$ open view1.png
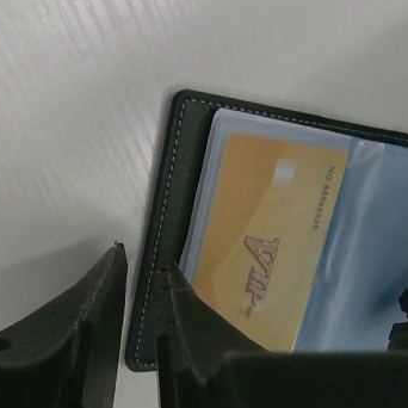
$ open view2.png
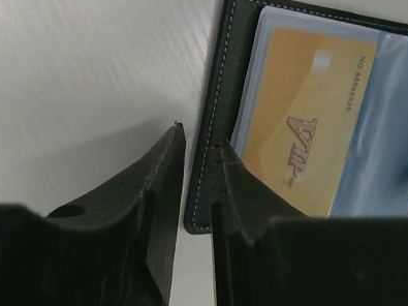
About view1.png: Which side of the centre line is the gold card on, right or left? right
